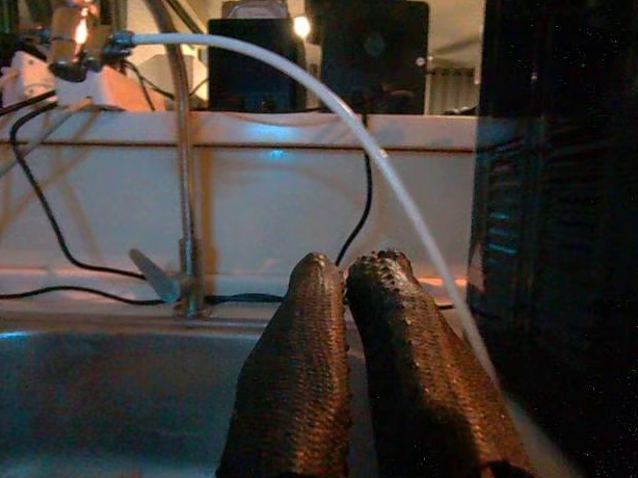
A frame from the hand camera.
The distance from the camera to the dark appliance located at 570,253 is 9 in.
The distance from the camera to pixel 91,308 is 20 in.
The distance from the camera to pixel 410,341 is 3 in.
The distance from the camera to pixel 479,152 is 14 in.
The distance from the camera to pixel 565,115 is 9 in.
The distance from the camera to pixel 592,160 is 8 in.
